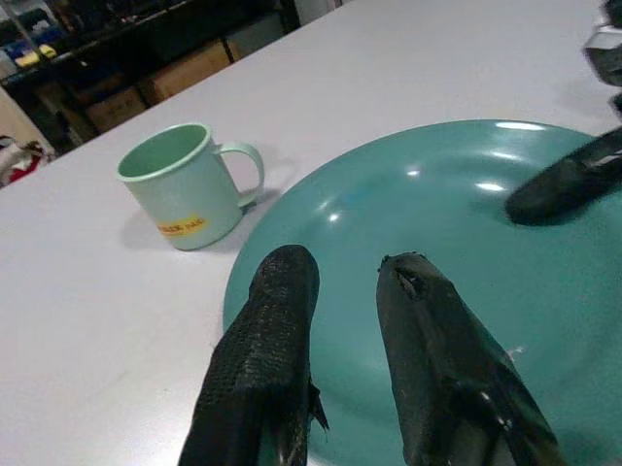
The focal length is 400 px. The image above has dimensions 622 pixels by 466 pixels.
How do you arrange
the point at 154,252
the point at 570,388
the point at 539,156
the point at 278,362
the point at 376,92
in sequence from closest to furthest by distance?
the point at 278,362 < the point at 570,388 < the point at 539,156 < the point at 154,252 < the point at 376,92

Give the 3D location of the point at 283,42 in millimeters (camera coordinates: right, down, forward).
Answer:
(-56, -341, 708)

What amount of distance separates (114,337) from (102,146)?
1.332ft

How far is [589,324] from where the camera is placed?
0.178m

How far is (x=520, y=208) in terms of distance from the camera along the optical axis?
22.6 centimetres

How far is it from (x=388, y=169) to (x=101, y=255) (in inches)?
10.57

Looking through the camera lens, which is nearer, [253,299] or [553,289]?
[253,299]

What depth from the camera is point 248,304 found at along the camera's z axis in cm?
7.3

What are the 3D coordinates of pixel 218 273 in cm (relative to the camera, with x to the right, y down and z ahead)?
(-7.1, 3.0, 29.5)

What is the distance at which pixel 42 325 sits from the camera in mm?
318

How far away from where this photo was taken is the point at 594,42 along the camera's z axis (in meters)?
0.215

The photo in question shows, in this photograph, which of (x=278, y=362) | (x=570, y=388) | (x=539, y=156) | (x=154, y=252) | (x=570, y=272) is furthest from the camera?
(x=154, y=252)

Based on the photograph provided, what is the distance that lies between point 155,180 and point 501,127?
24.5 centimetres

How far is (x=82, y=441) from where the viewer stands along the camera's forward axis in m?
0.228

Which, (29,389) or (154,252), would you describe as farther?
(154,252)

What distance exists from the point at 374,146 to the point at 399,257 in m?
0.231

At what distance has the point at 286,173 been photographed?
369 mm

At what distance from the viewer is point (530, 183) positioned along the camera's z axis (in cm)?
22.4

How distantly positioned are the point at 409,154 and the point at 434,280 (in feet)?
0.759

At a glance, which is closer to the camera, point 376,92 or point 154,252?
point 154,252

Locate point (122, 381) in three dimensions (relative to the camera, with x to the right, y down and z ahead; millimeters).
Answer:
(-121, 94, 250)

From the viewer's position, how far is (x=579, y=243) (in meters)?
0.207

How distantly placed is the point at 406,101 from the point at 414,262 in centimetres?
36.2
